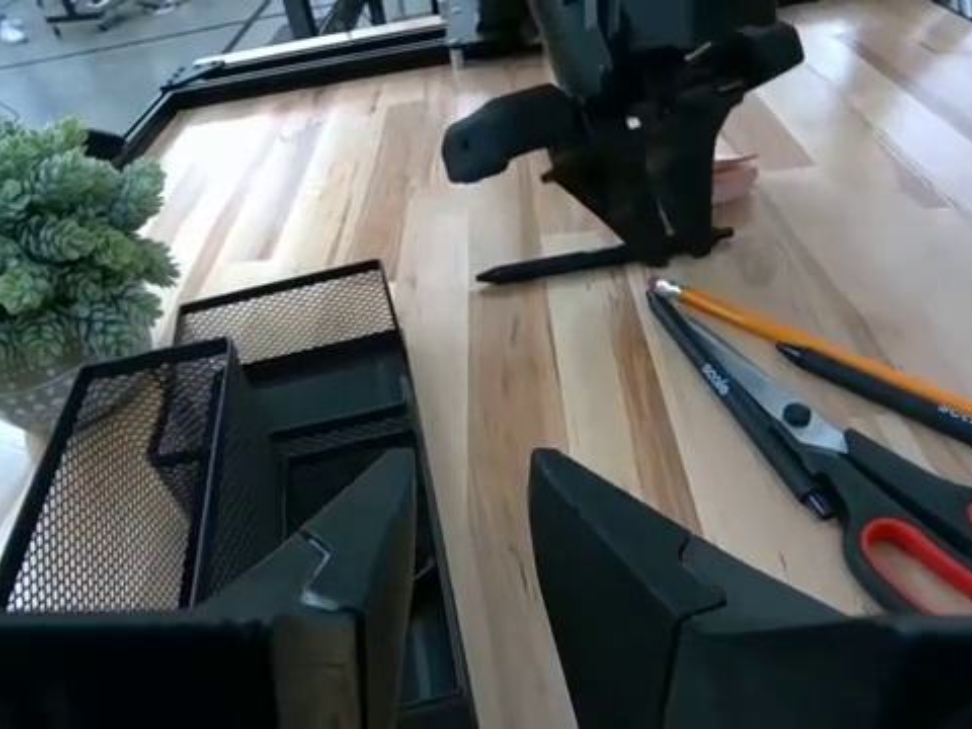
Prompt: If a person carried the orange pencil near <669, 290> to the scissors near <902, 509>, would they be moving it farther from the camera or closer to the camera?
Response: closer

Prompt: The orange pencil near <669, 290> must be brought in line with the gripper. Does it move left or right in the image?
Response: left

Prompt: For a robot that picked up the orange pencil near <669, 290>, which way would it carry it to reach the scissors near <902, 509>, left or right in the frame?
Response: right

